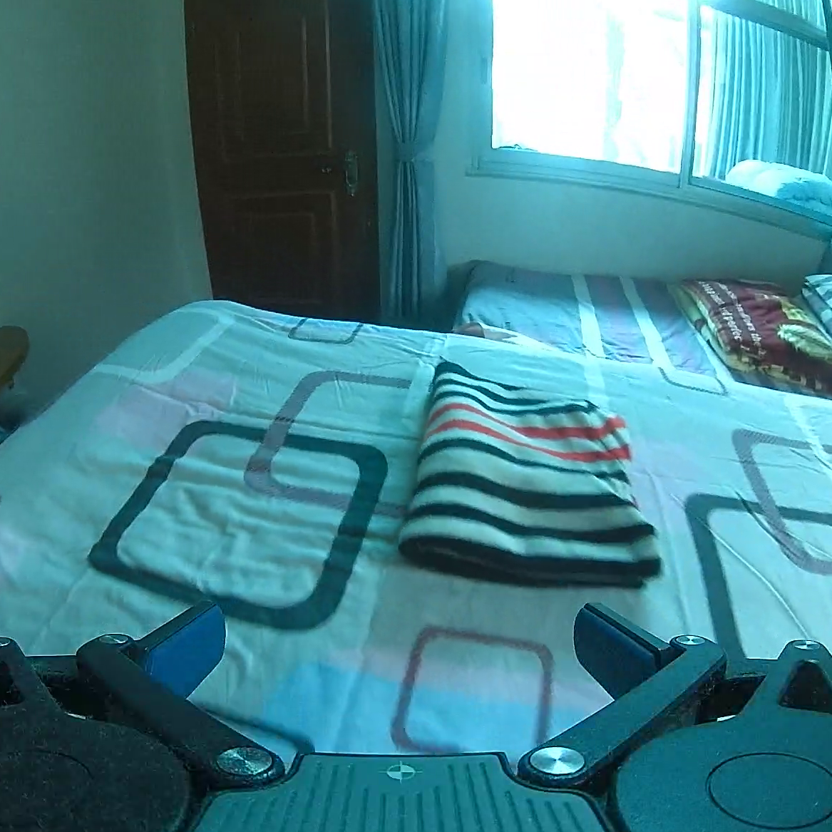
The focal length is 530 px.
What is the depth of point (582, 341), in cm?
149.3
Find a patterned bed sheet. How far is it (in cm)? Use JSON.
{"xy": [231, 515], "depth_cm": 50.6}
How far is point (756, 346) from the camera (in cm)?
130.7
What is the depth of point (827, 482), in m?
0.542
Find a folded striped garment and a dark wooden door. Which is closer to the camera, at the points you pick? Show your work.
Folded striped garment: at (527, 490), depth: about 46.8 cm
Dark wooden door: at (288, 151), depth: about 192.2 cm
Compare the depths: 46.8 < 192.2
Closer to the camera: folded striped garment
